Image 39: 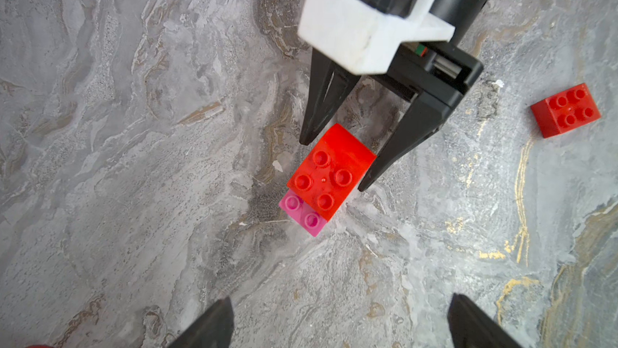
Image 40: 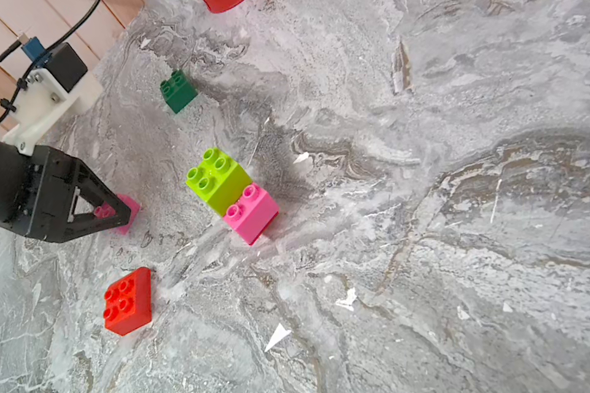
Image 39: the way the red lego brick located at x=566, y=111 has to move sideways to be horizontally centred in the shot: left.
